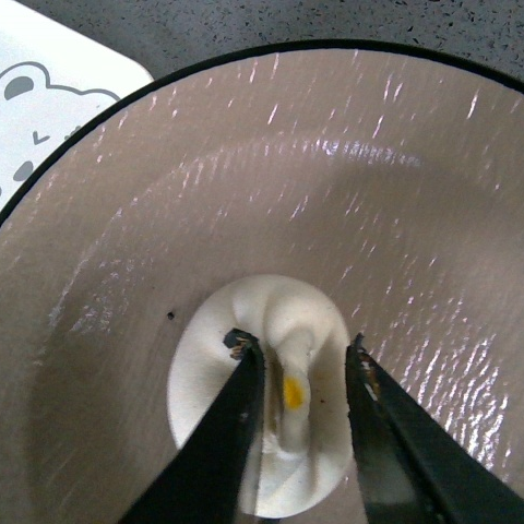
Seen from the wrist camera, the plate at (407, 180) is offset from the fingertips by 39 millimetres to the right.
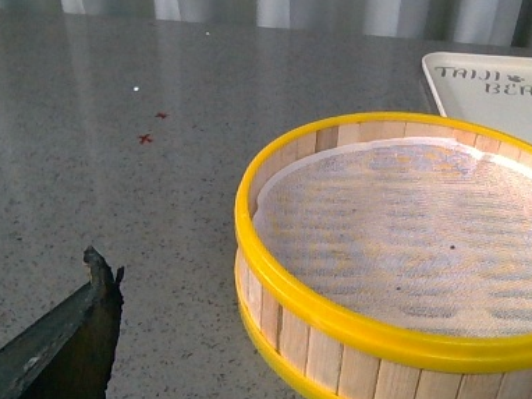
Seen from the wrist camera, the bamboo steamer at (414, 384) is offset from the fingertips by 43 millimetres to the right.
